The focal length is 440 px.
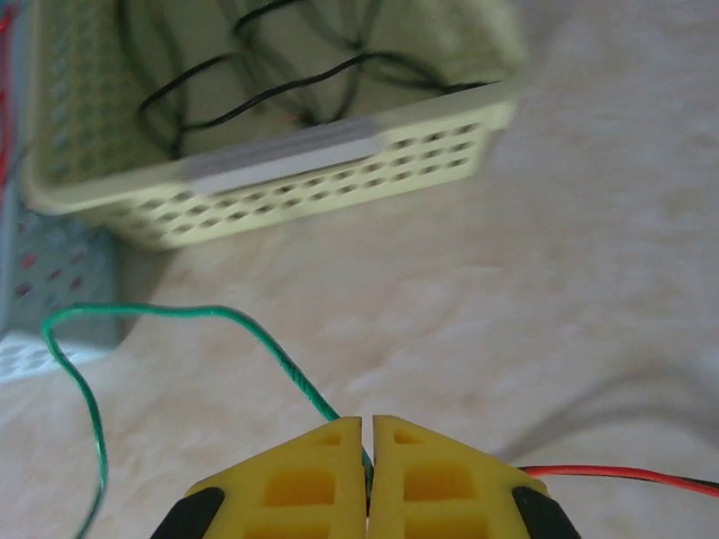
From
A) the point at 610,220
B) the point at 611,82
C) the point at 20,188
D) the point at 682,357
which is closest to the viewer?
the point at 20,188

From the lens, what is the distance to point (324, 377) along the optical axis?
0.222m

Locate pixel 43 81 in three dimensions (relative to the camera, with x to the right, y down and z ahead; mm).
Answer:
(-143, -87, 197)

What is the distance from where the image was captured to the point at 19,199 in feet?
0.585

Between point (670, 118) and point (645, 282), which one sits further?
point (670, 118)

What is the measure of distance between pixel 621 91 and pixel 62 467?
370 millimetres

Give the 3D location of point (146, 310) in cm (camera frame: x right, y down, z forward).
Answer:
(-11.6, 2.0, 24.0)

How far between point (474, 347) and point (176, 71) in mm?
258

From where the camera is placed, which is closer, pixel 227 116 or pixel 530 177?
pixel 530 177

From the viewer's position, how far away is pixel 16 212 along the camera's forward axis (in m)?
0.175

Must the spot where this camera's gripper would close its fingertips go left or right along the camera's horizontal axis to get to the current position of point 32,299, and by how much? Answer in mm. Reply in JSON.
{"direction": "left", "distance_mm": 132}

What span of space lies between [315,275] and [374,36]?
0.164 metres

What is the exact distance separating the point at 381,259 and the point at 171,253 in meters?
0.121

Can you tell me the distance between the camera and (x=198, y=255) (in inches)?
9.90

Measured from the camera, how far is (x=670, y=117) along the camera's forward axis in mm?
250

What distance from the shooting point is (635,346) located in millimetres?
212

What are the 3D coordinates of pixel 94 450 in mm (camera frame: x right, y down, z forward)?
(-134, 90, 222)

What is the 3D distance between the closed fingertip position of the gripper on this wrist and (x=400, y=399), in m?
0.126

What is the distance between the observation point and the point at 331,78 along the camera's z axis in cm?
27.7

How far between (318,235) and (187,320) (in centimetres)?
8.5

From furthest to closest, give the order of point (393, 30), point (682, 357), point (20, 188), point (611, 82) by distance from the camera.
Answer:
1. point (393, 30)
2. point (611, 82)
3. point (682, 357)
4. point (20, 188)

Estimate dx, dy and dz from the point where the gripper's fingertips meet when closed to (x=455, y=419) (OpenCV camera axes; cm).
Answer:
(4.5, 3.4, 11.7)

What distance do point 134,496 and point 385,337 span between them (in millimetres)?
145

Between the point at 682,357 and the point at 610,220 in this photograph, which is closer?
the point at 682,357

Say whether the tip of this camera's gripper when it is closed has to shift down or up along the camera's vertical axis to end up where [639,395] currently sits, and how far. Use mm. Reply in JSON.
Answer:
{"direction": "down", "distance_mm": 22}

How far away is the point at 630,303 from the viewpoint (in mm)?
219

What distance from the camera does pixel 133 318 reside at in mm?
243
